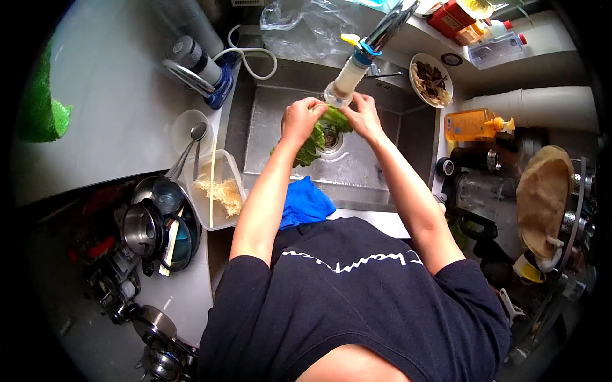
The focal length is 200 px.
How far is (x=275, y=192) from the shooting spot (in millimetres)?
337

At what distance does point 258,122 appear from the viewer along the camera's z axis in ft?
2.103

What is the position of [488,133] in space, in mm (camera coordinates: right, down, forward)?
(490, -139, 368)

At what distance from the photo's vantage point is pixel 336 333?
137 millimetres

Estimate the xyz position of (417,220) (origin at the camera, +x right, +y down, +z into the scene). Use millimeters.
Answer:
(180, 64, 299)

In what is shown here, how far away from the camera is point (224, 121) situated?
17.20 inches

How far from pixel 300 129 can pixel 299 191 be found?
17.2 centimetres

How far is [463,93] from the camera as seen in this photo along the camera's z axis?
49.4 centimetres

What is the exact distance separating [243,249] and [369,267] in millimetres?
188

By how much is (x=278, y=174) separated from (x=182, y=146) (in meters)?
0.269

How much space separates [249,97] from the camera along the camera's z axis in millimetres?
607

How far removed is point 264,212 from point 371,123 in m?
0.264

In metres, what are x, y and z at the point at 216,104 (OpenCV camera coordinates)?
(-0.235, -0.192, 0.412)

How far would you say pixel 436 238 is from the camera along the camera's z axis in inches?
10.41

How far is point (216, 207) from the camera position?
0.469 meters

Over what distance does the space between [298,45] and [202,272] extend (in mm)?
681

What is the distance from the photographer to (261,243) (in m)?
0.304

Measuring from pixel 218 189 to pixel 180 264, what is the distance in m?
0.227
